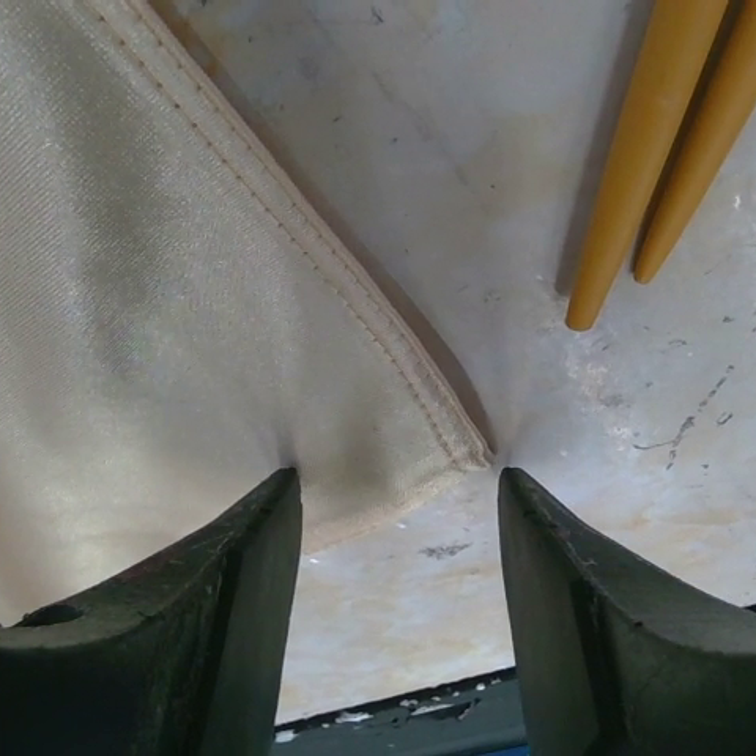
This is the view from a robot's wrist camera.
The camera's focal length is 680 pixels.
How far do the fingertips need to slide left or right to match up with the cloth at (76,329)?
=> left by 5.6 centimeters
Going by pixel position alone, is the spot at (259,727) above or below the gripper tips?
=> below
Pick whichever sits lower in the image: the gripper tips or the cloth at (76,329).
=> the gripper tips
